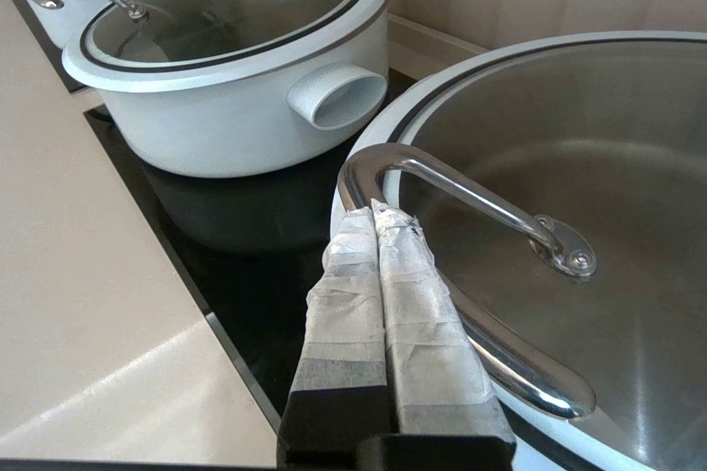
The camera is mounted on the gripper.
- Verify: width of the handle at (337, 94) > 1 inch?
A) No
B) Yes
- B)
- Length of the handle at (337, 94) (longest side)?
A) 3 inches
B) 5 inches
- A)
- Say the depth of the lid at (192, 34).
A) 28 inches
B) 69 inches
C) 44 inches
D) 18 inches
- D)
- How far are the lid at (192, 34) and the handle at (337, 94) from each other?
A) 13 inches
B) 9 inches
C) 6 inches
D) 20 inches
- B)
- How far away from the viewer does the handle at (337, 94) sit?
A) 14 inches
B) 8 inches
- A)
